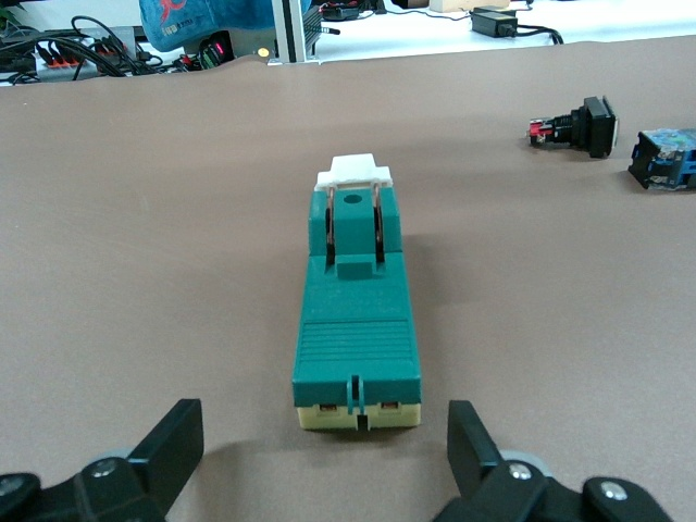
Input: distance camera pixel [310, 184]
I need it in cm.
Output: I'd say 31.8 centimetres.
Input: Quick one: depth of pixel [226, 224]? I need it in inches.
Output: Roughly 10.9 inches.
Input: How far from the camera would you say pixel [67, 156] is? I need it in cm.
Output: Looks like 39.4 centimetres.
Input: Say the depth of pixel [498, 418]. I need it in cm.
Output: Approximately 15.4 centimetres.
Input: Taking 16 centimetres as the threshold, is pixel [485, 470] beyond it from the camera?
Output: No.
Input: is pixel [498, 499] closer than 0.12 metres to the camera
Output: Yes.
